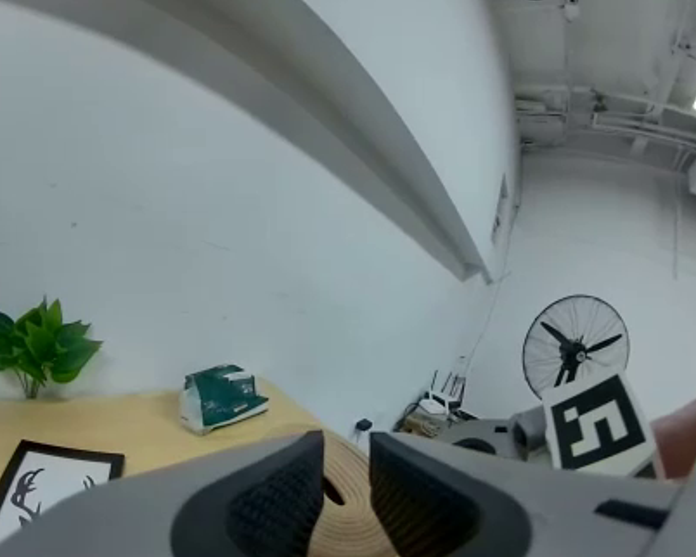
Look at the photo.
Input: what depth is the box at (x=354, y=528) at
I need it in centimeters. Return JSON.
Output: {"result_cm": 20.8}
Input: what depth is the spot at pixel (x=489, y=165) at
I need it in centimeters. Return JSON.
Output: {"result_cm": 146.9}
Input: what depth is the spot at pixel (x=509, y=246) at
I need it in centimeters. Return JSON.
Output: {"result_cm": 261.7}
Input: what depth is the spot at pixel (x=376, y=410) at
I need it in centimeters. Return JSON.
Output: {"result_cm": 132.7}
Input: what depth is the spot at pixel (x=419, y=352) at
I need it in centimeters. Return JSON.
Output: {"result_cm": 165.0}
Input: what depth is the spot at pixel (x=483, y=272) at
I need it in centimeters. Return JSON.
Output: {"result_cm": 222.2}
